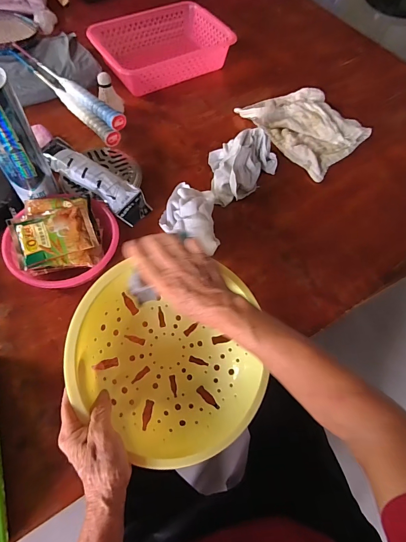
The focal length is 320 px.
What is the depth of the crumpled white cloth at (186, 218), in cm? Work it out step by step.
Endpoints: (161, 214), (219, 244)
Actual span ≈ 11.6 cm
Span in pixels = √((219 - 161)² + (244 - 214)²) = 65 px
Depth = focal length × actual span / span in pixels = 320 × 11.6 / 65 = 57.1 cm
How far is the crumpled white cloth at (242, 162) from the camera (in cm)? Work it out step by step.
Endpoints: (210, 185), (270, 146)
Actual span ≈ 13.8 cm
Span in pixels = √((270 - 210)² + (185 - 146)²) = 72 px
Depth = focal length × actual span / span in pixels = 320 × 13.8 / 72 = 61.3 cm
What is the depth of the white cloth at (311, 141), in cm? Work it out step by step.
Endpoints: (234, 108), (320, 182)
Actual span ≈ 25.0 cm
Span in pixels = √((320 - 234)² + (182 - 108)²) = 113 px
Depth = focal length × actual span / span in pixels = 320 × 25.0 / 113 = 70.8 cm
